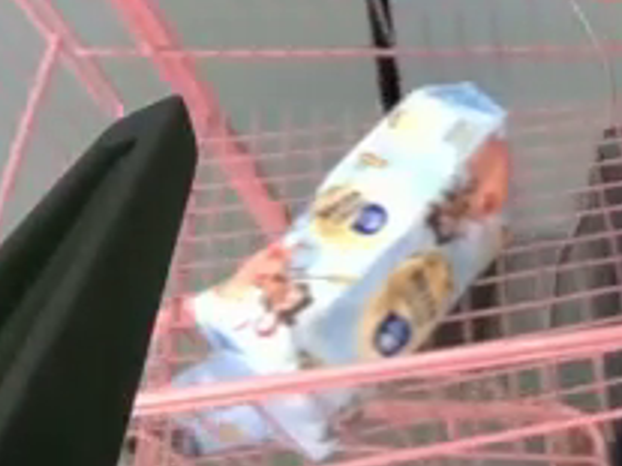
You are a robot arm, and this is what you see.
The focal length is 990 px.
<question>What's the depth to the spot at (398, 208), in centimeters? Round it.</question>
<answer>57 cm</answer>
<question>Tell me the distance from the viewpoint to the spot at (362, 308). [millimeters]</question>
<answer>553 mm</answer>
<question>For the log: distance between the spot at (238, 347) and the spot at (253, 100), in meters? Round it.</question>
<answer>1.16 m</answer>
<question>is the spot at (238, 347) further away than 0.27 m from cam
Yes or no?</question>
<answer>Yes</answer>
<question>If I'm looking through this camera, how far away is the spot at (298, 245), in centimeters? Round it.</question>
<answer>56 cm</answer>
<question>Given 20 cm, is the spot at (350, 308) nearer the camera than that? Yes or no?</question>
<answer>No</answer>
